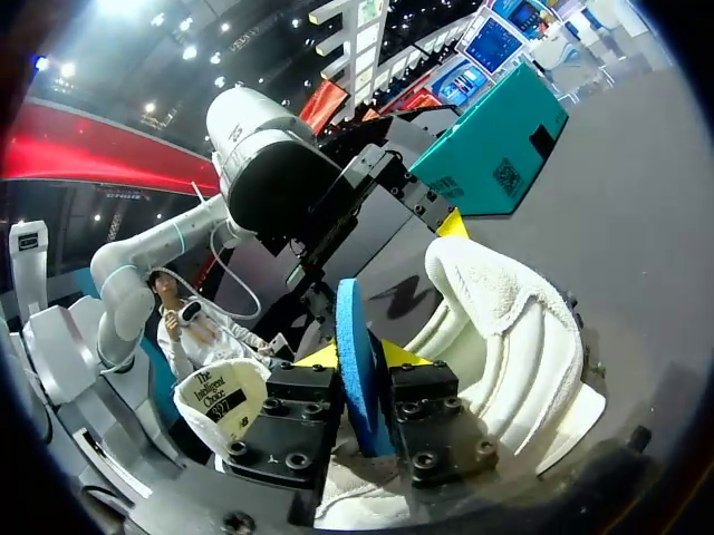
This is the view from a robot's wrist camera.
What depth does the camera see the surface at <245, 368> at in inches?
Approximately 4.3 in.
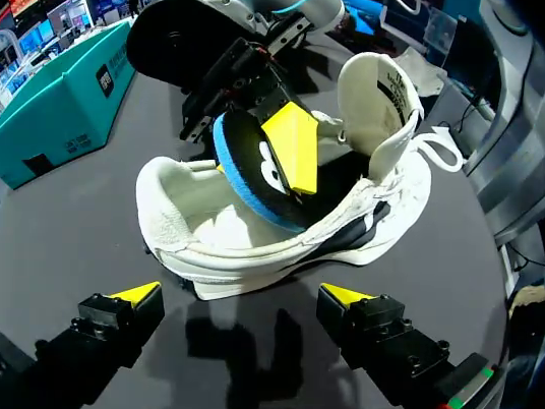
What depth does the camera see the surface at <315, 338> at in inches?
Approximately 6.4 in.
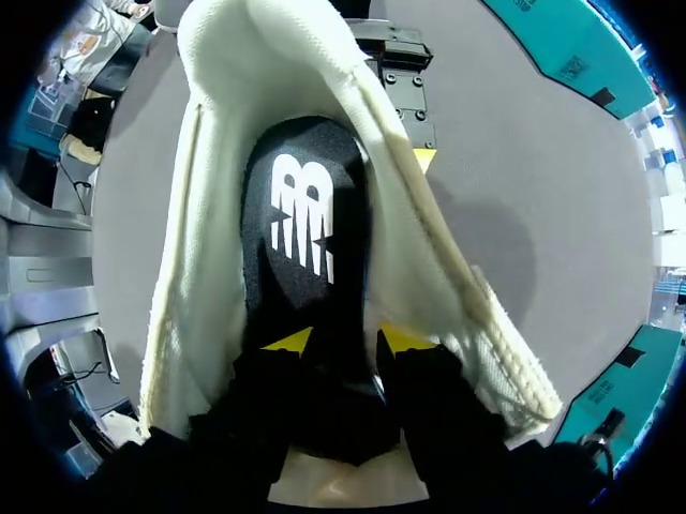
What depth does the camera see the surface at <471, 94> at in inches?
Approximately 5.4 in.
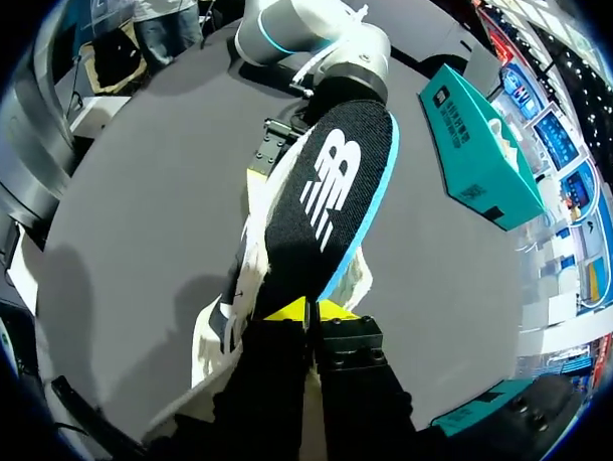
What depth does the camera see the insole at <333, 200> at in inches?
Approximately 4.3 in.
